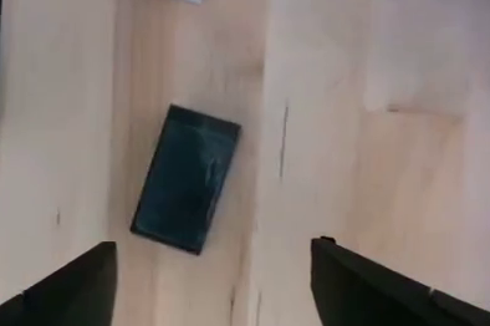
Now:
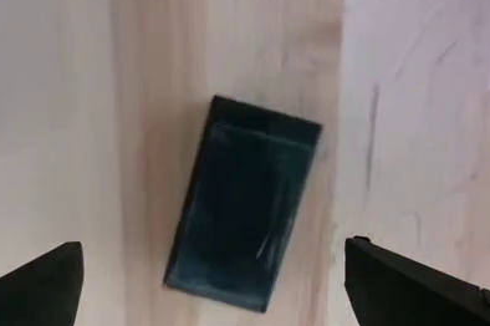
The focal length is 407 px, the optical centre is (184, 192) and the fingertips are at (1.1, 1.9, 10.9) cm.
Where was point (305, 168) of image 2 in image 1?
[230, 155]
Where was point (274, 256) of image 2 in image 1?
[207, 214]
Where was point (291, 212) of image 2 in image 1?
[219, 182]
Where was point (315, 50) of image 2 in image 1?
[246, 76]
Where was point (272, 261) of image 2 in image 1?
[206, 217]
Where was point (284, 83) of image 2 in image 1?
[225, 99]
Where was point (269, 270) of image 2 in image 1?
[203, 224]
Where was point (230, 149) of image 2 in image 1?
[180, 140]
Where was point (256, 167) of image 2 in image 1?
[196, 151]
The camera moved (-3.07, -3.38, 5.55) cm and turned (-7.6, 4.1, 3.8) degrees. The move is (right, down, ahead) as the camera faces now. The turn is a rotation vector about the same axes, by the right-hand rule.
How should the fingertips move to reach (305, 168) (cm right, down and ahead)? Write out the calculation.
Same point in image 1: (230, 155)
Lens distortion: small
Without the rotation = (230, 155) rotated by (7.6, -4.1, -3.8) degrees = (197, 98)
Shift in x = 197 - 305 = -108 px
Pixels from centre = 197 - 184 = 13 px
Depth = (focal length * move right - pixels from centre * move ahead) / shift = (407 * (-3.07) - 13 * 5.55) / (-108) = (-1249.49 - 72.15) / (-108) = -1321.64 / (-108) = 12.2 cm
Right of the camera = (x - centre x) * depth / focal length = (305 - 184) * 12.2 / 407 = 3.6 cm
Down from the camera = (y - centre y) * depth / focal length = (168 - 192) * 12.2 / 407 = -0.7 cm
From the fingertips = (right, down, depth) - fingertips = (3.6, -0.7, 12.2) - (1.1, 1.9, 10.9) = (2.5, -2.6, 1.3) cm
Between the fingers? no
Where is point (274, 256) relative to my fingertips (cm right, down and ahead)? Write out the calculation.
Same point in image 1: (207, 214)
Lens distortion: small
Without the rotation = (207, 214) rotated by (7.6, -4.1, -3.8) degrees = (177, 159)
Shift in x = 177 - 274 = -97 px
Pixels from centre = 177 - 184 = -7 px
Depth = (focal length * move right - pixels from centre * move ahead) / shift = (407 * (-3.07) - (-7) * 5.55) / (-97) = (-1249.49 - (-38.85)) / (-97) = -1210.64 / (-97) = 12.5 cm
Right of the camera = (x - centre x) * depth / focal length = (274 - 184) * 12.5 / 407 = 2.8 cm
Down from the camera = (y - centre y) * depth / focal length = (256 - 192) * 12.5 / 407 = 2.0 cm
From the fingertips = (right, down, depth) - fingertips = (2.8, 2.0, 12.5) - (1.1, 1.9, 10.9) = (1.7, 0.1, 1.6) cm
Between the fingers? maybe
